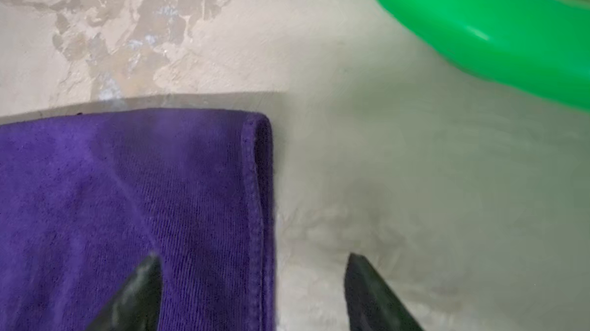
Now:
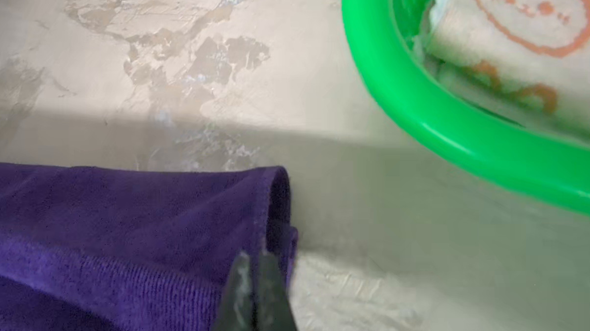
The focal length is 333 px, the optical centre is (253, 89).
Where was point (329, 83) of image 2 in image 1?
[307, 21]
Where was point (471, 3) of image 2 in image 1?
out of view
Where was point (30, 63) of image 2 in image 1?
out of view
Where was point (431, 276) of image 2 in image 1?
[459, 234]
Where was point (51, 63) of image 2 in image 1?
out of view
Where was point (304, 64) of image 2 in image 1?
[273, 2]
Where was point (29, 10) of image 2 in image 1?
out of view
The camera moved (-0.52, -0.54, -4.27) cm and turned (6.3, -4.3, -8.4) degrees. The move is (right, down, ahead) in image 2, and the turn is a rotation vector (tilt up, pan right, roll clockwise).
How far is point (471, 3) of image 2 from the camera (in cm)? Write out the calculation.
In image 1: out of view, so can't triangulate
Depth by eye ≈ 14.8 cm
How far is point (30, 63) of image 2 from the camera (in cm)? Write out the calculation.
In image 1: out of view, so can't triangulate
Depth by eye ≈ 32.0 cm
